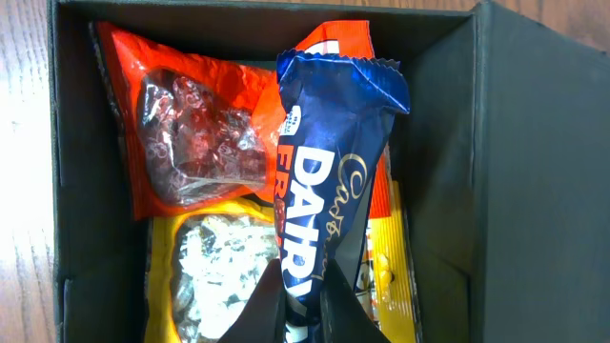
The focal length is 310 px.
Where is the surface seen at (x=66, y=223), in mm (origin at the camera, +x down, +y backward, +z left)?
(23, -132, 102)

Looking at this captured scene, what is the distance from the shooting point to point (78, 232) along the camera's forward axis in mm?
139

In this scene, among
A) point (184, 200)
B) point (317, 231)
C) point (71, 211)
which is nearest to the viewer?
point (317, 231)

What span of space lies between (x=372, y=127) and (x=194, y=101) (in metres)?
0.106

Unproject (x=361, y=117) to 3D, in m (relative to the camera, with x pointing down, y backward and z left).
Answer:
(-0.014, -0.081, -0.016)

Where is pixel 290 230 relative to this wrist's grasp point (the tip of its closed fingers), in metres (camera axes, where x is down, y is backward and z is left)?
(-0.020, 0.017, 0.003)

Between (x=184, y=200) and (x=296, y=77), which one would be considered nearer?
(x=296, y=77)

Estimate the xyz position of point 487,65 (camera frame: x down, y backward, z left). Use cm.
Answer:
(-4.6, -13.4, -8.1)

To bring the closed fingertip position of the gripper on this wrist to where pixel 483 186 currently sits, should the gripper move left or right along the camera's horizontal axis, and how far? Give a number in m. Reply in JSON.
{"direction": "right", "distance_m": 0.080}

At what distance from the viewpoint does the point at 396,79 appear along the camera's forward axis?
0.088 meters

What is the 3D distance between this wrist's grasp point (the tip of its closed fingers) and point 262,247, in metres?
0.091

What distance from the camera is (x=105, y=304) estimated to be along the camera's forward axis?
0.155 metres

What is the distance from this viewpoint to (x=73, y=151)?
0.136 meters

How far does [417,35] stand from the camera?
0.151 metres

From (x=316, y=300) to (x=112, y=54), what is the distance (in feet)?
0.482

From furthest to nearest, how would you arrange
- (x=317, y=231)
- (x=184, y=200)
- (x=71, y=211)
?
(x=184, y=200) > (x=71, y=211) > (x=317, y=231)

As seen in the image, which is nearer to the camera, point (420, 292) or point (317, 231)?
point (317, 231)

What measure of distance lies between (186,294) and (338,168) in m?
0.147

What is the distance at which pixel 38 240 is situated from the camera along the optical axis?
0.203m

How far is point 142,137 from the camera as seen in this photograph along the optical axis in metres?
0.156

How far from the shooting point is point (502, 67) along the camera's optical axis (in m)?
0.137

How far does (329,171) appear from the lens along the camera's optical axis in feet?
0.253

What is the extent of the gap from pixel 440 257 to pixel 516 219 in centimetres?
4.0

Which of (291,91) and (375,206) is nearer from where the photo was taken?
(291,91)

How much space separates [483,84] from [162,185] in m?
0.162

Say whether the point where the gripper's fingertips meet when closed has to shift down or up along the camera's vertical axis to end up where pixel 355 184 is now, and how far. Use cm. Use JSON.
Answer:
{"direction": "up", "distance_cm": 3.1}

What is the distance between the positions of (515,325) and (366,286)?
0.075 m
